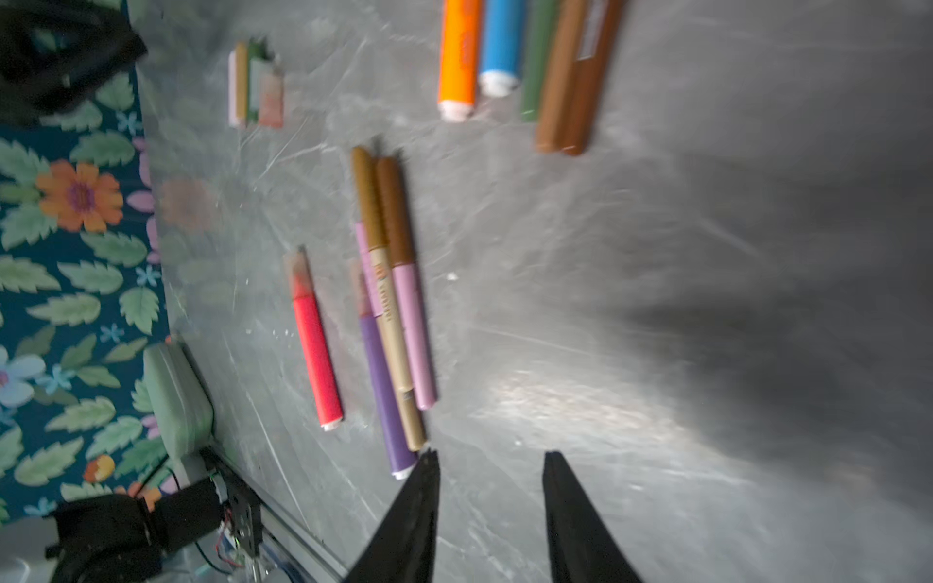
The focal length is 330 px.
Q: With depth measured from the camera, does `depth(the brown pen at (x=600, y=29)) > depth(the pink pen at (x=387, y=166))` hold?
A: no
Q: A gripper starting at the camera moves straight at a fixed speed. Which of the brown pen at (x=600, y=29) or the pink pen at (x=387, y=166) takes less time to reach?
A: the brown pen
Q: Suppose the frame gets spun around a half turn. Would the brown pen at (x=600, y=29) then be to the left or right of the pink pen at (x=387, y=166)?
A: left
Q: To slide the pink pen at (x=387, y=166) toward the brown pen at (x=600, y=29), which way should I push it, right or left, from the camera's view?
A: right
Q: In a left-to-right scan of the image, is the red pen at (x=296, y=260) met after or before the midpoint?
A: before
